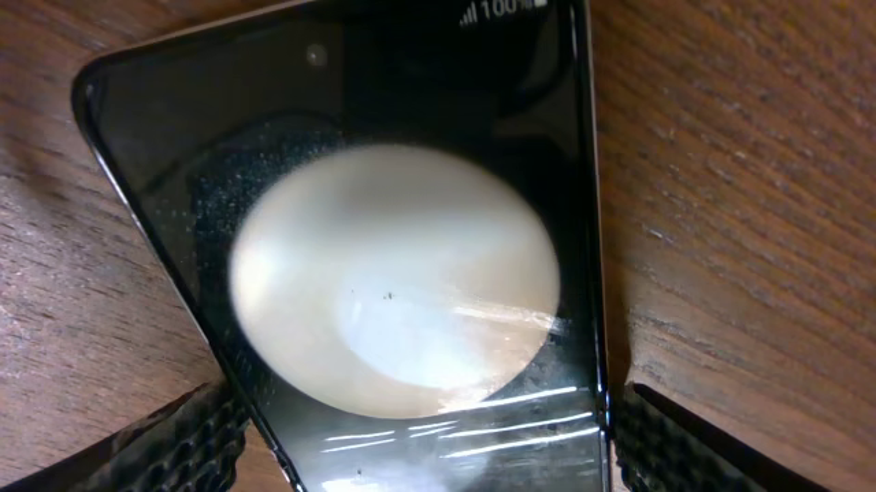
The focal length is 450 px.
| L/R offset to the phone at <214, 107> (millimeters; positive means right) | -31 |
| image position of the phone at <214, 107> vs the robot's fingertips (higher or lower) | higher |
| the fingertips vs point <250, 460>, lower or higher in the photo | higher |
